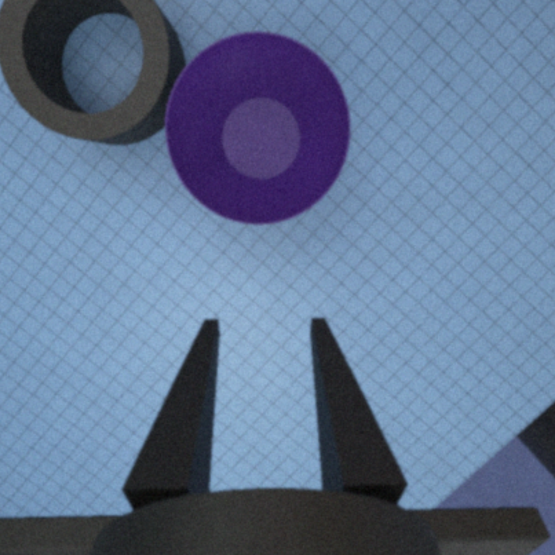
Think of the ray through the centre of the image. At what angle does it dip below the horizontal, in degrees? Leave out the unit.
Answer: 76
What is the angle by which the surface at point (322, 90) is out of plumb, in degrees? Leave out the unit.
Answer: 30
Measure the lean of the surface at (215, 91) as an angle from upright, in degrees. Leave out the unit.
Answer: 35
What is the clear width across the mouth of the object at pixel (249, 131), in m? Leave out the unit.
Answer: 0.116
